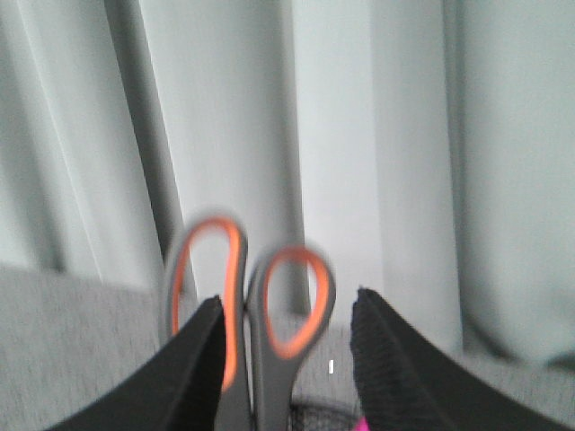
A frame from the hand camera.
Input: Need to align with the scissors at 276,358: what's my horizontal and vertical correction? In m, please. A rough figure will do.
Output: left: 0.01, down: 0.05
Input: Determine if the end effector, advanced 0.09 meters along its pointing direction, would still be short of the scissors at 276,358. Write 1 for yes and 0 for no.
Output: 0
